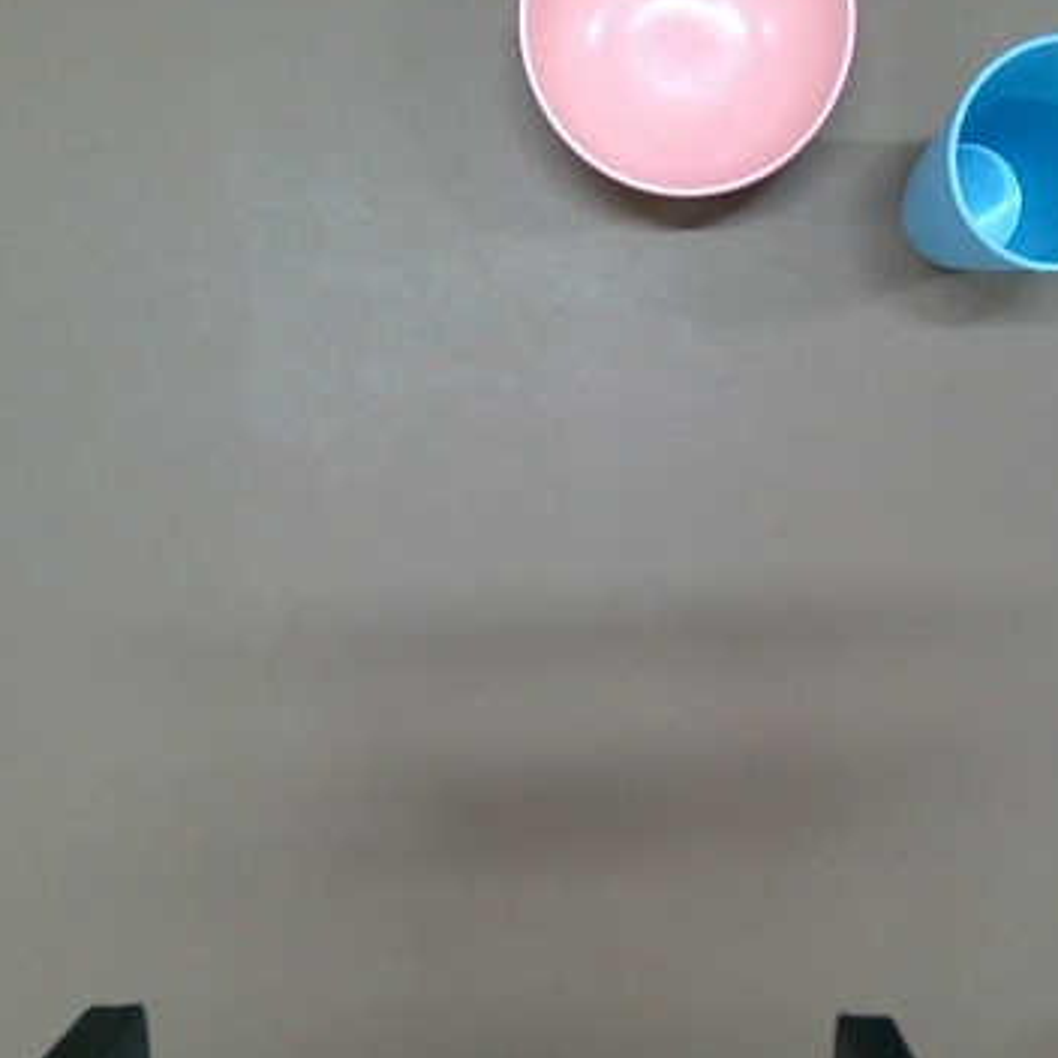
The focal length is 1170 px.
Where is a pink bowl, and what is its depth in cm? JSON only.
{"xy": [686, 16], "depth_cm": 50.0}
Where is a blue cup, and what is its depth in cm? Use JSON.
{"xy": [1047, 172], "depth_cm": 49.8}
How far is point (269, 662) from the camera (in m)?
0.554
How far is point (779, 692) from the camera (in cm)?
56.2
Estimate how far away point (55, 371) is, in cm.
53.2
